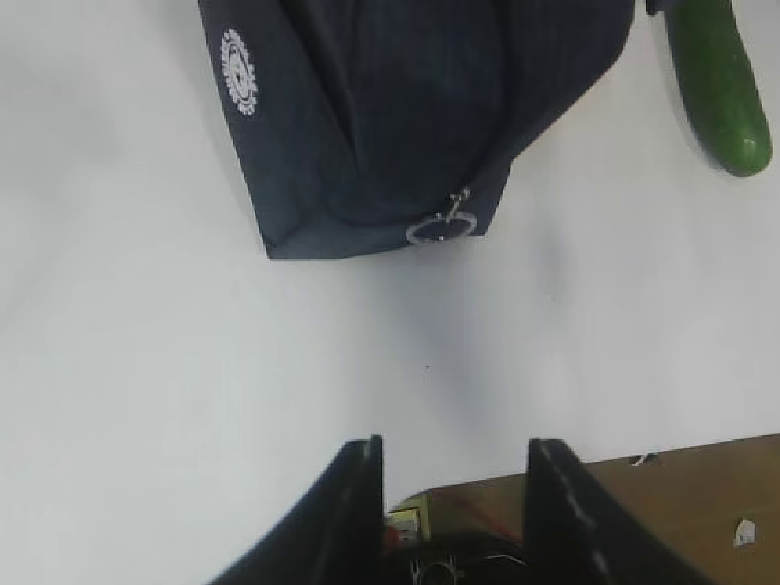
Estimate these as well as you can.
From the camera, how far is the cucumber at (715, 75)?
433 millimeters.
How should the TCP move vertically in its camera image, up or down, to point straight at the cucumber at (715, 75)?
Up.
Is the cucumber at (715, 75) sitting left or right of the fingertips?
Right.
